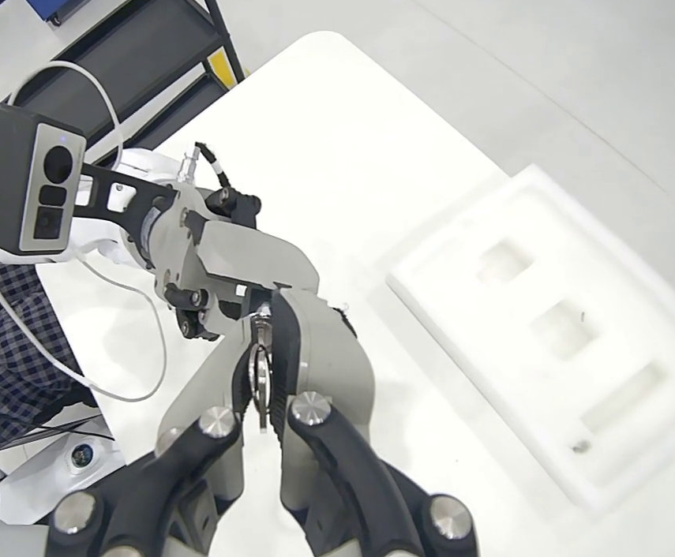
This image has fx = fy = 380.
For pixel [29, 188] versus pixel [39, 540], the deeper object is pixel [39, 540].
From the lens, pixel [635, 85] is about 130.5 centimeters away.
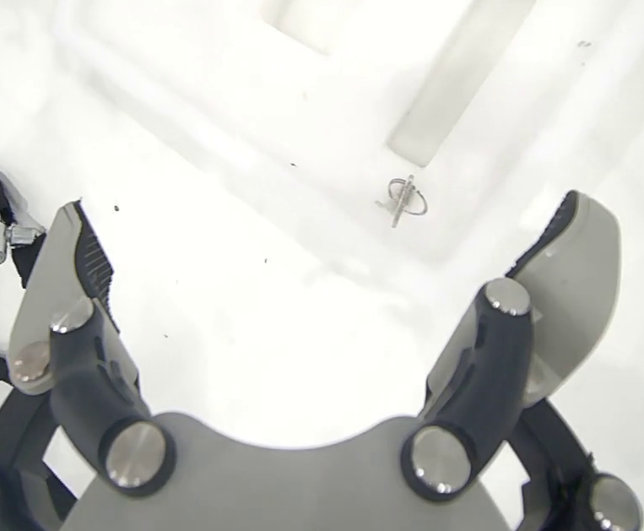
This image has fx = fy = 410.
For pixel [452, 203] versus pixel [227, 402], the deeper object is pixel [227, 402].
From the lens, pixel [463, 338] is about 8.7 centimeters away.
